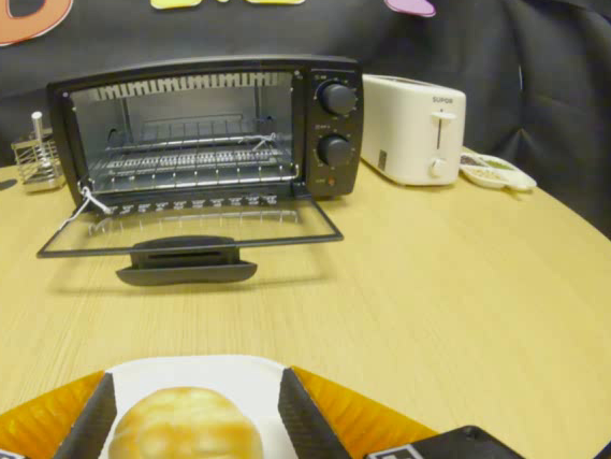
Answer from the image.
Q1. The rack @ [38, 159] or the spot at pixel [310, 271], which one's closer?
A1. The spot at pixel [310, 271].

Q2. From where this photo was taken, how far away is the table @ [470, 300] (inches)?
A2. About 11.3 in.

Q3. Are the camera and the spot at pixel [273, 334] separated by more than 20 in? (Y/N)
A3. N.

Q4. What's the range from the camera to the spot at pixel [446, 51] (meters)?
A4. About 0.795 m.

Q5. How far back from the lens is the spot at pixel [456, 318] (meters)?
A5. About 0.264 m.

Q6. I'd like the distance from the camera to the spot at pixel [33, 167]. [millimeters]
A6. About 418 mm.

